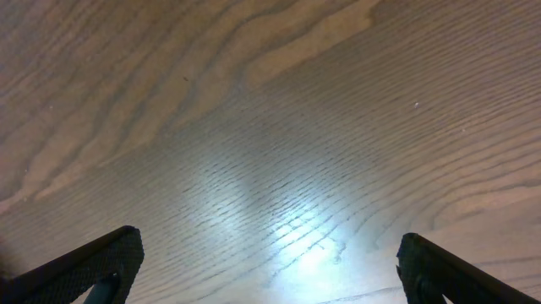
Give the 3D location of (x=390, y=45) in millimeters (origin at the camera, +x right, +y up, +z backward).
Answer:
(86, 74, -191)

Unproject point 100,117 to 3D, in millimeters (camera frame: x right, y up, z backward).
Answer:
(-137, 27, -222)

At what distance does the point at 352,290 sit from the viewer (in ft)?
0.867

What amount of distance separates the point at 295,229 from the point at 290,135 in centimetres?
8.7

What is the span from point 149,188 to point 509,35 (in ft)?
0.972

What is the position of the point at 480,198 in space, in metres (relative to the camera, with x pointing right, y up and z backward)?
(0.176, -0.040, -0.225)

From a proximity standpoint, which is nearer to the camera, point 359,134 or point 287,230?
point 359,134

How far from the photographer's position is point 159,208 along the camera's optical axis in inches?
9.73

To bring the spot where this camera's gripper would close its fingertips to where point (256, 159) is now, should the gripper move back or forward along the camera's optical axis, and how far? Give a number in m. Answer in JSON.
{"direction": "forward", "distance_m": 0.131}

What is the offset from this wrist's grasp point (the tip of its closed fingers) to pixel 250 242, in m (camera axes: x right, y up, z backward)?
(-0.016, -0.050, -0.159)

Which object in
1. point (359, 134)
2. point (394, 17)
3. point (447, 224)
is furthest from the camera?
point (447, 224)

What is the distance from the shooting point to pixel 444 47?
0.189 m

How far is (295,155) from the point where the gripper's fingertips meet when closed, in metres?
0.133

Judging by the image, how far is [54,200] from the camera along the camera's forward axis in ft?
0.825

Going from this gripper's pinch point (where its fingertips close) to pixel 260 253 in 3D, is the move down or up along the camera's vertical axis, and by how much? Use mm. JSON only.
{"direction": "down", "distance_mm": 62}

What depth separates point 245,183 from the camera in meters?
0.234

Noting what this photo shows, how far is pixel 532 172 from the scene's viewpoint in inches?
8.44

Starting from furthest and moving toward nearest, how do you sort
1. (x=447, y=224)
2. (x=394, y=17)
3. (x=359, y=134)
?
(x=447, y=224)
(x=359, y=134)
(x=394, y=17)

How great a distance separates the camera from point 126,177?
9.41 inches

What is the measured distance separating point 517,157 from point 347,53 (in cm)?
15.7

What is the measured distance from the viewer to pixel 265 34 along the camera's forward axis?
0.637ft

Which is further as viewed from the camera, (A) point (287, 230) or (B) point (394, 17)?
(A) point (287, 230)

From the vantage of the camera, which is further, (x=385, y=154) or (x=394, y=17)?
(x=385, y=154)

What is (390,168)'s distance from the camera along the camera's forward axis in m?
0.221

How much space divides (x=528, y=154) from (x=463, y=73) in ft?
0.281

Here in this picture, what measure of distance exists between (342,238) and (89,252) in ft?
0.699

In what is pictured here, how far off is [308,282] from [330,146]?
0.139 m
